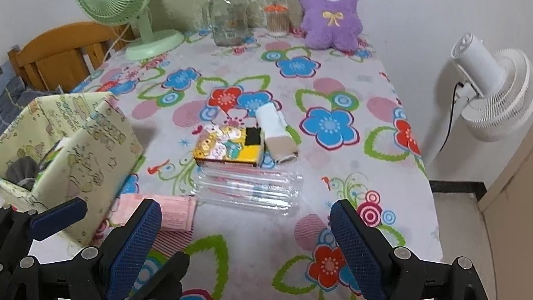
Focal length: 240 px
What is the distance between the camera and the yellow cartoon box at (221,143)? Answer in a sentence.
Answer:
The image puts the yellow cartoon box at (221,143) at a depth of 268 mm.
I'm curious how long the yellow cartoon box at (221,143) is. Answer in a sentence.
Answer:
The estimate for the length of the yellow cartoon box at (221,143) is 75 mm.
